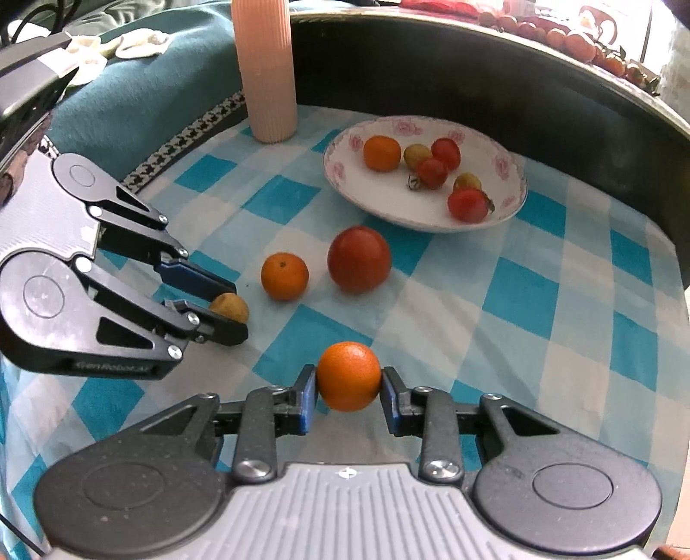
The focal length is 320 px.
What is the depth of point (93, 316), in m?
0.09
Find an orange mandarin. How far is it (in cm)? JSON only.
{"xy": [349, 375], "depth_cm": 12.4}
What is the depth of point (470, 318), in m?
0.20
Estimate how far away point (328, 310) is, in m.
0.20
